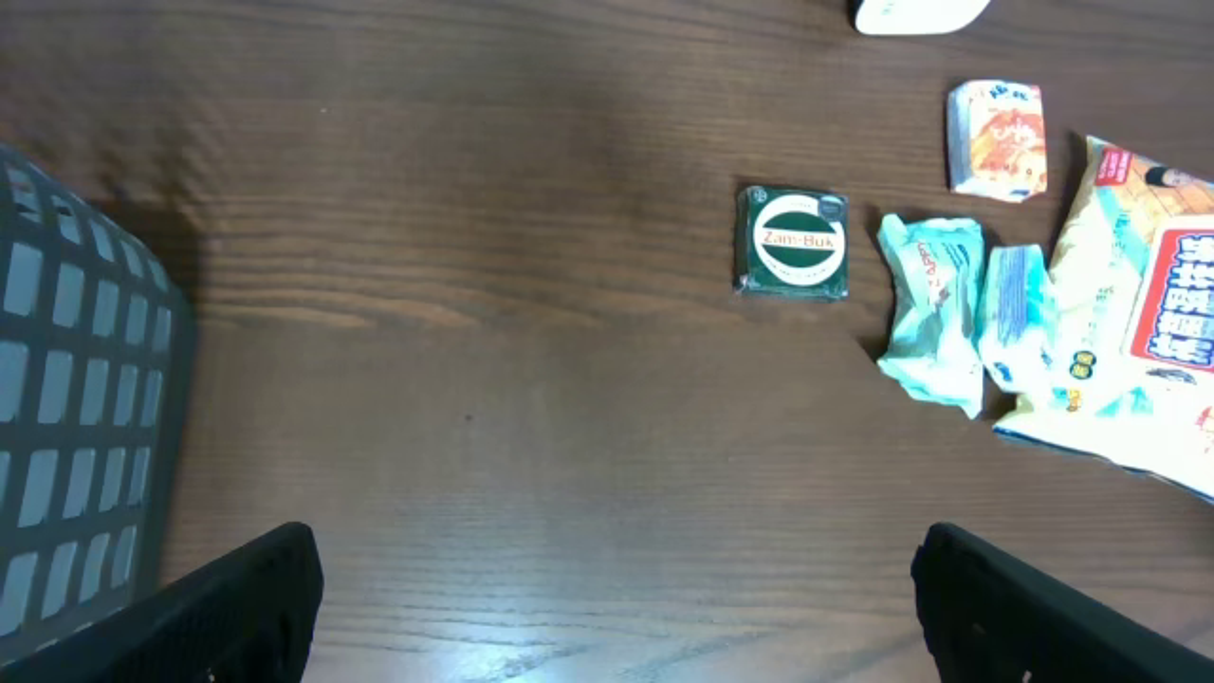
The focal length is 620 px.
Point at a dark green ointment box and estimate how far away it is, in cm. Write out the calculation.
Location: (790, 219)
Edges: (736, 243), (846, 243)
Size in the image = 846 − 736 = 110 px
Physical size ≈ 6.7 cm
Distance = focal length × physical size ÷ size in the image = 620 × 6.7 ÷ 110 = 37.8 cm
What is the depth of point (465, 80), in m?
0.391
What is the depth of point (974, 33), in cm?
43.4
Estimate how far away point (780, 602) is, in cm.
35.8
